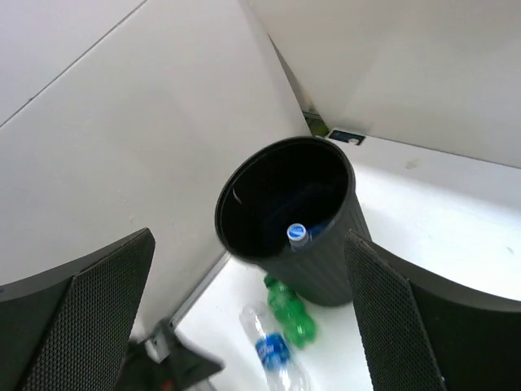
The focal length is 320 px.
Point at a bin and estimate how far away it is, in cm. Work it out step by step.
Pixel: (330, 273)
Opposite edges: (269, 274), (342, 152)
Size in the image = √((342 - 269)² + (274 - 152)²) = 142 px
Real size ≈ 21.8 cm
Depth = focal length × real size / size in the image = 320 × 21.8 / 142 = 49.1 cm
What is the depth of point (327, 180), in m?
0.59
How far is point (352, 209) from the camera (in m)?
0.47
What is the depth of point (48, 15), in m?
0.48
